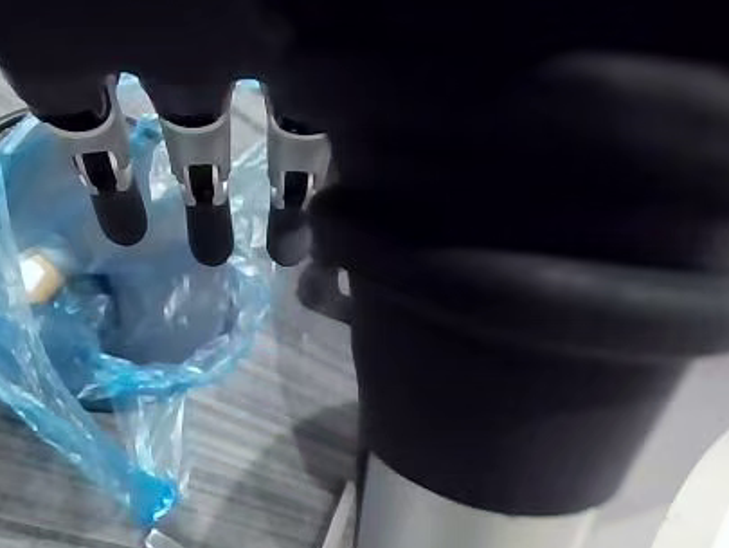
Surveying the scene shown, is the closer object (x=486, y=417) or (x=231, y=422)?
(x=486, y=417)

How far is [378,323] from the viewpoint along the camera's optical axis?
0.229 ft

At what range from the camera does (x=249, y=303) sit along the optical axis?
0.439 meters

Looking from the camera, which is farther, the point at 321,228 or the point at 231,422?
the point at 231,422

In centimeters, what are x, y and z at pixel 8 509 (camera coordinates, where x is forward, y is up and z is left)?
(49.9, -23.8, 36.4)

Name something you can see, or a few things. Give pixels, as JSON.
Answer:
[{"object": "blue bag", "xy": [92, 417]}]

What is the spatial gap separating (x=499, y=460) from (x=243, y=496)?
67.1 cm

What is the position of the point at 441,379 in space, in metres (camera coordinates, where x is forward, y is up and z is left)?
(0.066, -0.013, -0.009)

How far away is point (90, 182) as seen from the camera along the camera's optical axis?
0.153 m

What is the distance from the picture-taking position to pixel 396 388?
0.071 metres

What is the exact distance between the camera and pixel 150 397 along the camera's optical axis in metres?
0.365

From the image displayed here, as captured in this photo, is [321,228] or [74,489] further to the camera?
[74,489]

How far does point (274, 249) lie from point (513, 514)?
13.0 cm

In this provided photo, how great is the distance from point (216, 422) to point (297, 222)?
549mm

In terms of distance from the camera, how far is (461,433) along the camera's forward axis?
68 mm

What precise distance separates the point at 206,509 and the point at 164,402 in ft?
1.079

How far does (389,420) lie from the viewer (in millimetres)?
74

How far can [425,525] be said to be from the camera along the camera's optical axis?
75mm
